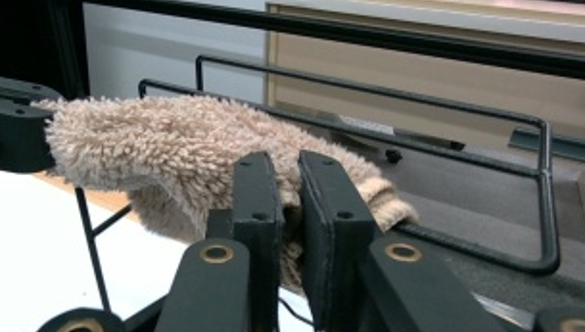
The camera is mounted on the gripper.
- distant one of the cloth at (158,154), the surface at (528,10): surface at (528,10)
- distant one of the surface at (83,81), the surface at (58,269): surface at (83,81)
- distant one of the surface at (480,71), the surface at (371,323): surface at (480,71)
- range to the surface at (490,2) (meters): 1.182
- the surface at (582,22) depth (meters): 1.099
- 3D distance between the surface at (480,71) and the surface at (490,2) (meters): 0.188
